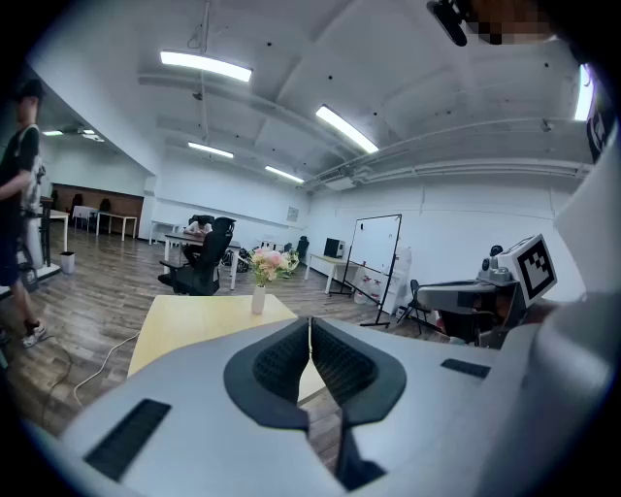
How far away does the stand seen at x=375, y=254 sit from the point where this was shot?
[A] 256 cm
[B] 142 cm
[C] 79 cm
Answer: [A]
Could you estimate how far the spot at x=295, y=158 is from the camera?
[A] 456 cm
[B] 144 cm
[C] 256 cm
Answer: [A]
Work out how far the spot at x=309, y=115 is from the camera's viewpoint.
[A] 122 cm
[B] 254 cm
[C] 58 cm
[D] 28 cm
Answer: [B]
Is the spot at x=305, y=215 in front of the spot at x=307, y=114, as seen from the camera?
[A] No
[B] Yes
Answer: [A]
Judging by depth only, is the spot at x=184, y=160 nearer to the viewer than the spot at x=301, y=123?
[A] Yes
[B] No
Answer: [B]
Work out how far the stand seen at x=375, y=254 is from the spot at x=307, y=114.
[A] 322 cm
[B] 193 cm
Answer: [A]
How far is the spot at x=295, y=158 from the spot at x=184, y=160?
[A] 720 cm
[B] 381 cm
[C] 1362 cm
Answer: [B]
